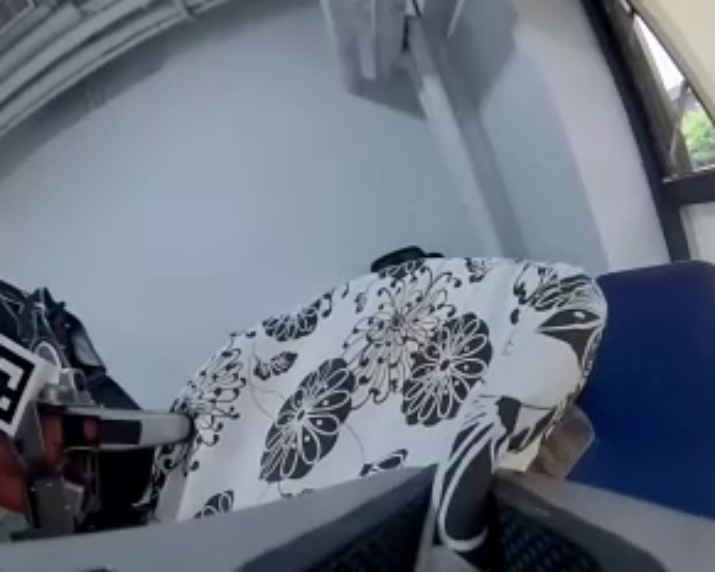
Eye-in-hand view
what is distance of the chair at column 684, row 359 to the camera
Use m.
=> 0.461 m
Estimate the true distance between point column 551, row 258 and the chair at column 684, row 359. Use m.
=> 0.943 m
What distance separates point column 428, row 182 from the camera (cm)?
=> 180.1 cm
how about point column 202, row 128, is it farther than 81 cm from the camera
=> Yes
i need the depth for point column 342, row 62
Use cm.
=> 157.1 cm
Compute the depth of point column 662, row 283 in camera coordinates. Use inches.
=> 19.7 in
